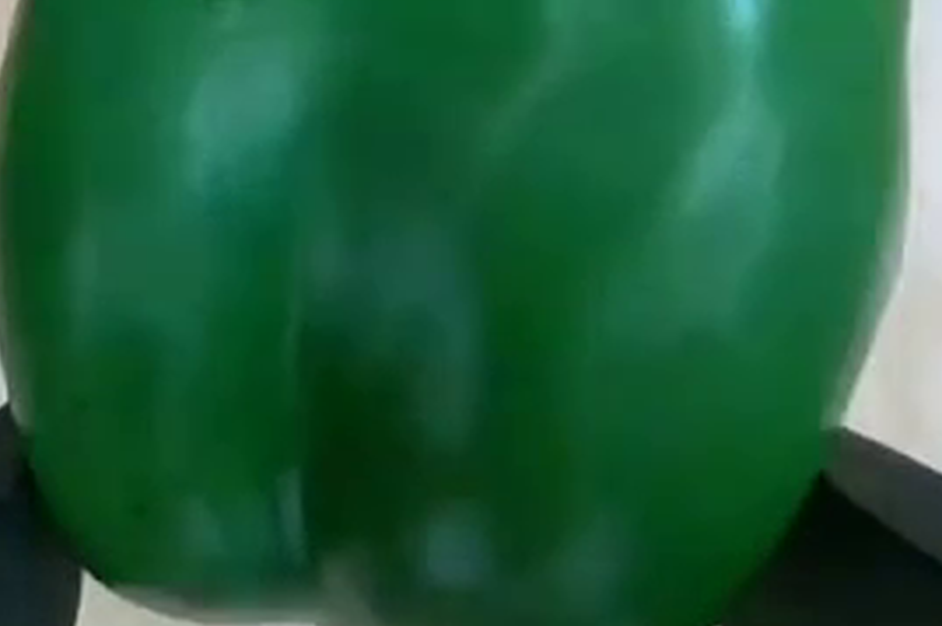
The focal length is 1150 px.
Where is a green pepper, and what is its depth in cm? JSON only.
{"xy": [460, 155], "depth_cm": 7.1}
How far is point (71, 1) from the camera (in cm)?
7.8
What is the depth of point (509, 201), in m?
0.071
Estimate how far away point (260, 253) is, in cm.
7.4
